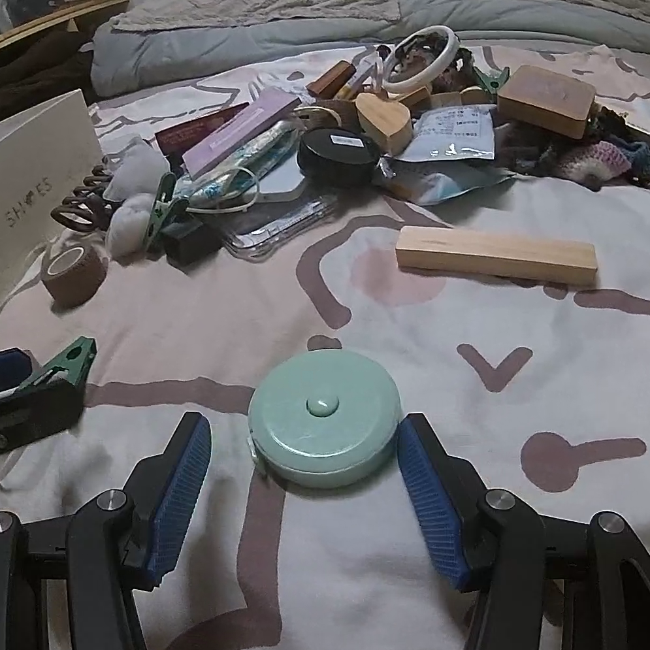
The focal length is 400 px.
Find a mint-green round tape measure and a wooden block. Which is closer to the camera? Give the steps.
Mint-green round tape measure: at (324, 419), depth ≈ 11.9 cm
Wooden block: at (496, 255), depth ≈ 16.3 cm
Compare the depths: 11.9 < 16.3
Closer: mint-green round tape measure
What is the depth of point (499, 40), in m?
0.609
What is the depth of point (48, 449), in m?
0.146
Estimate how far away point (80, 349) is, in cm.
17.2
